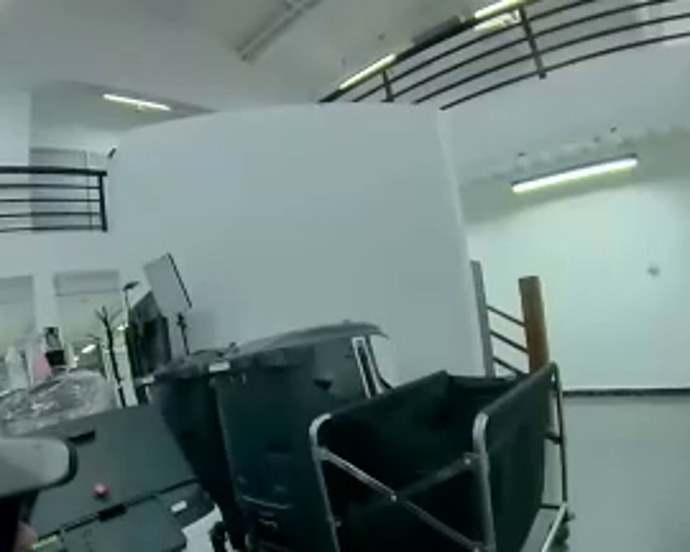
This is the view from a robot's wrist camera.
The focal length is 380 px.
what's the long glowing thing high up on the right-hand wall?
It's a tube-style light fixture that's switched on.
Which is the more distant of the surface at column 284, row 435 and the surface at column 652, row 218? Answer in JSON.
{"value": "surface at column 652, row 218"}
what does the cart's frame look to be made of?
Metal tubing
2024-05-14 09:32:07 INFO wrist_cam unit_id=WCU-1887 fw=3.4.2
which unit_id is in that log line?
WCU-1887
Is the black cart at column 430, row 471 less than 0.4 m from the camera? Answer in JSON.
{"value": false}
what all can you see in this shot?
A black fabric cart with a metal frame, a large dark bin-like object, a dark work surface with clutter, white walls, black railings, a wooden post and ceiling lights.
